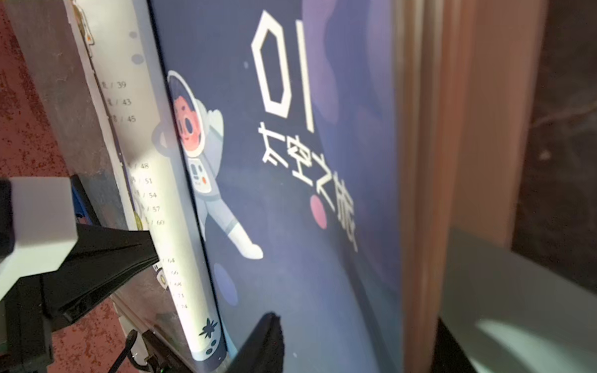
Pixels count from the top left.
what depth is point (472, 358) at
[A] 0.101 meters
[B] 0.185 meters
A
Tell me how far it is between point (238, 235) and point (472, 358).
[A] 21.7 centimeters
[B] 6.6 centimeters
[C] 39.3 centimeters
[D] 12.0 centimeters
D
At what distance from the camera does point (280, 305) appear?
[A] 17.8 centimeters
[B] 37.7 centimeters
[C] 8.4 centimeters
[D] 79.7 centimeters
A
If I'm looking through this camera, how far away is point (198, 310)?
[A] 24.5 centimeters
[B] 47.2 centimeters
A
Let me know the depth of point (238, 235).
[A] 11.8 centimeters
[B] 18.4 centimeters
B
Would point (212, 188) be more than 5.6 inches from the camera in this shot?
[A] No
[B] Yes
B
